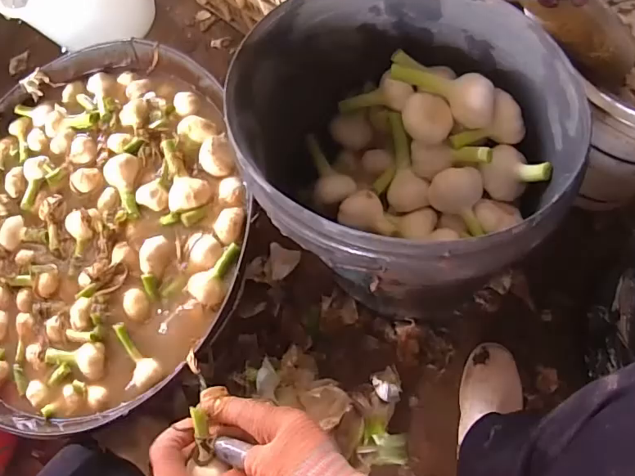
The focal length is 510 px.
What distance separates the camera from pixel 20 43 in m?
1.173

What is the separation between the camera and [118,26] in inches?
34.05

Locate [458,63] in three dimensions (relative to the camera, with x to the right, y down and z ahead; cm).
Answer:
(17.0, -20.0, 54.7)

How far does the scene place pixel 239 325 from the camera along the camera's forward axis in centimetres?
74.5

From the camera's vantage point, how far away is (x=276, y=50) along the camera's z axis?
1.640 ft

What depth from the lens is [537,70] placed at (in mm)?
456

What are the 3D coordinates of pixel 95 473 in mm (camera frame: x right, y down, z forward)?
(-253, 278, 509)

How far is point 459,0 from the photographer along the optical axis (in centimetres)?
46.8

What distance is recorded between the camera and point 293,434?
0.371 m

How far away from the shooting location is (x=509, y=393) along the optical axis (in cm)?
62.3

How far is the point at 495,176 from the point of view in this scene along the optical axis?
0.539m
